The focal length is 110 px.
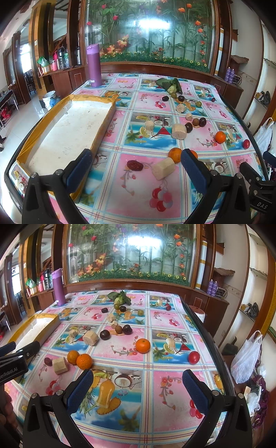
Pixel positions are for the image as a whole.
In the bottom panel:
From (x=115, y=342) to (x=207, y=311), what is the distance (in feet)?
4.53

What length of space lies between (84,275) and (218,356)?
1.61m

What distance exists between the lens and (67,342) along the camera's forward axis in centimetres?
26.3

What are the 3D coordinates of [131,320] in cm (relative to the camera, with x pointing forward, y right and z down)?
(36.7, -2.0, -6.7)

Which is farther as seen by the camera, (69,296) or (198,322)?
(69,296)

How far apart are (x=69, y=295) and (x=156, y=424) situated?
0.81 metres

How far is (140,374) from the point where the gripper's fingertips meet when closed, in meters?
0.09

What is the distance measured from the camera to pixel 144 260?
1067mm

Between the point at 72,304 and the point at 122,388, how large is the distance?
52.0cm

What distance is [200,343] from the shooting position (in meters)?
0.29

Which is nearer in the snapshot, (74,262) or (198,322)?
(198,322)

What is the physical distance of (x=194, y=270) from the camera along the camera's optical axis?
1.00 metres

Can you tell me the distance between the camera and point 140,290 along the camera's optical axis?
1.873 feet

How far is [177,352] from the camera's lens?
0.26 m

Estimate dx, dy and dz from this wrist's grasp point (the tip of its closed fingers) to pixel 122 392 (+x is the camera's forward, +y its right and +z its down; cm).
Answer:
(4.6, -2.7, 6.0)

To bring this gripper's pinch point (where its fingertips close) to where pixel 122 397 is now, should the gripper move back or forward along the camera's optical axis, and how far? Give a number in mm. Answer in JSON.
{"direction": "forward", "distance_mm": 37}

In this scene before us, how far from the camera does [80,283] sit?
3.802 feet

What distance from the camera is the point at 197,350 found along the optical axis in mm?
265

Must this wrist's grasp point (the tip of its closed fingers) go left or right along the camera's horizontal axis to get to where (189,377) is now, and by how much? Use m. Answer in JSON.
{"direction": "right", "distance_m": 0.050}

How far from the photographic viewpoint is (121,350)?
0.839 ft

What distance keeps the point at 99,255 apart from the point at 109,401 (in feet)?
4.95

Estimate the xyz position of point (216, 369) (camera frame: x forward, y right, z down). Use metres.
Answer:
(0.211, 0.205, 0.080)

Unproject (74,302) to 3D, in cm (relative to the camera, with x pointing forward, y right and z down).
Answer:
(50.6, -36.0, -20.9)

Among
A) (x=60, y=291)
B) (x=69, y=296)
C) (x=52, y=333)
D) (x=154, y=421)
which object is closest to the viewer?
(x=154, y=421)

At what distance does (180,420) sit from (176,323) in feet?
1.05

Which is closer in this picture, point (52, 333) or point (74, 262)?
point (52, 333)

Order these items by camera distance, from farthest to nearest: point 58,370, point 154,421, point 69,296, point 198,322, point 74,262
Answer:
1. point 74,262
2. point 69,296
3. point 198,322
4. point 58,370
5. point 154,421
